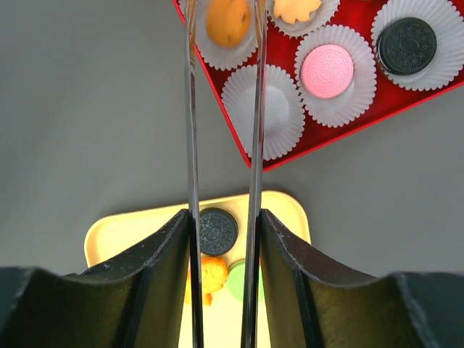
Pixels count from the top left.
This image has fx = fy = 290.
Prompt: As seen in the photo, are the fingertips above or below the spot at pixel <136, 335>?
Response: above

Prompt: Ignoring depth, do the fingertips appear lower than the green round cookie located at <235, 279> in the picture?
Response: no

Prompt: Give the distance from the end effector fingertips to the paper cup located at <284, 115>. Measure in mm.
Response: 126

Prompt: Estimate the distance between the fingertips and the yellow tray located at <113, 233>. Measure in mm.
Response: 184

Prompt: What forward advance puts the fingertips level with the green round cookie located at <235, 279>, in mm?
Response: 21

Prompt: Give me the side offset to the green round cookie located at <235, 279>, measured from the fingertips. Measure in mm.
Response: 8 to the right

